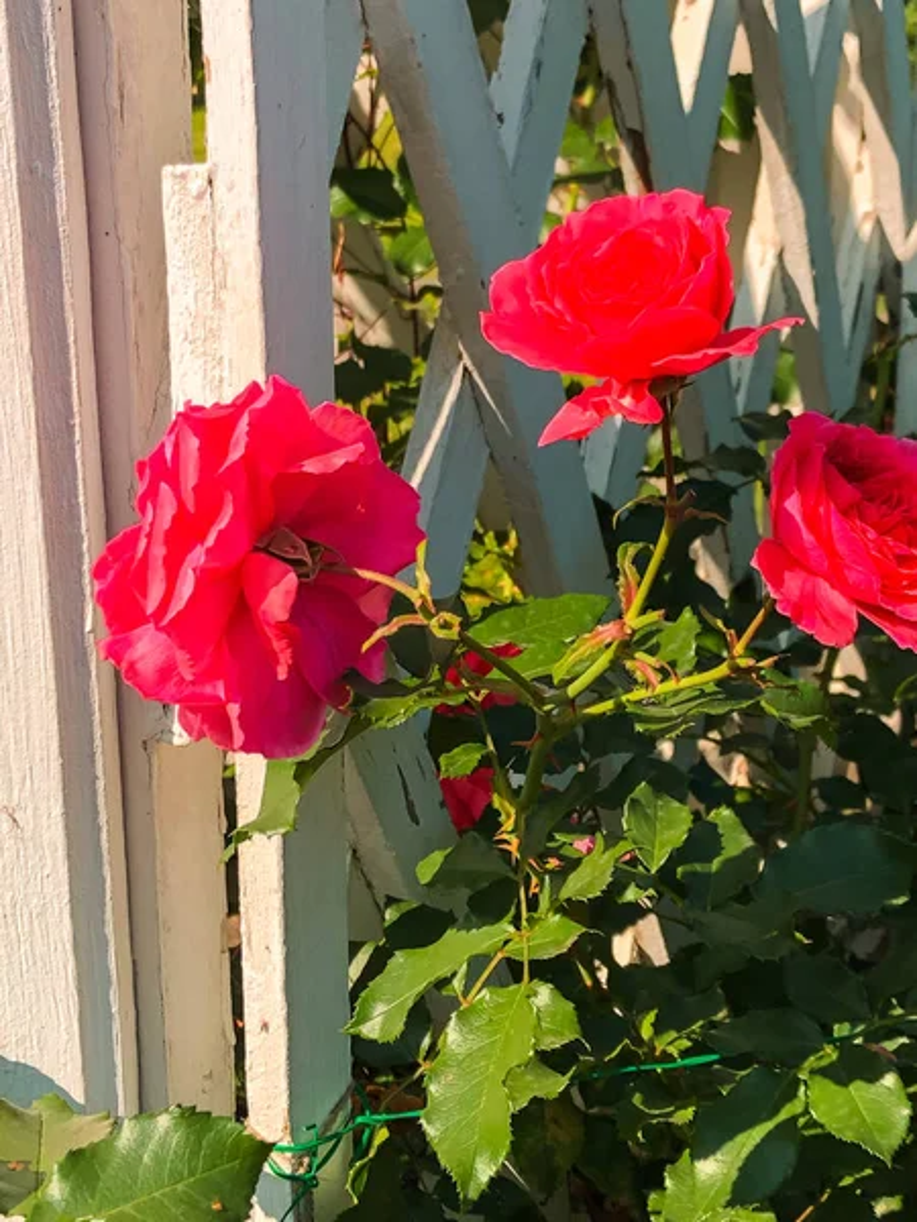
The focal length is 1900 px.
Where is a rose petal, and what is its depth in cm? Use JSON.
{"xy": [720, 349], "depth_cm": 47.4}
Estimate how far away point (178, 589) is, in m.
0.437
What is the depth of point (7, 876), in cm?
52.5
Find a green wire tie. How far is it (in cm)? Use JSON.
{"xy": [382, 1119], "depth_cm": 58.5}
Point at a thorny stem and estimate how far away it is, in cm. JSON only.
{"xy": [655, 559], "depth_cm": 49.8}
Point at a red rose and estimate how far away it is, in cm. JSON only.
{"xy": [257, 569], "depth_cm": 44.5}
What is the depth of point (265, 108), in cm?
49.9
